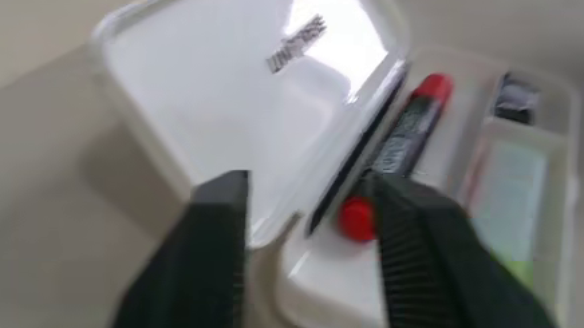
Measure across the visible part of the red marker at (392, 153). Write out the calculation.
True size: about 1.6 cm
Opposite edges: (380, 146), (415, 166)
Apparent size = sqrt((415 - 380)^2 + (166 - 146)^2) = 40 px
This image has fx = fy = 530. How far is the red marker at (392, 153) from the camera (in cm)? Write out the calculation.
Distance = focal length * true size / apparent size = 530 * 1.6 / 40 = 21.2 cm
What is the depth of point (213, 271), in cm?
6.8
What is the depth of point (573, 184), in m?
0.21
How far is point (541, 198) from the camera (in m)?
0.21
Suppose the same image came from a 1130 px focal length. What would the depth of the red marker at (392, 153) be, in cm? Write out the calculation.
Distance = focal length * true size / apparent size = 1130 * 1.6 / 40 = 45.2 cm
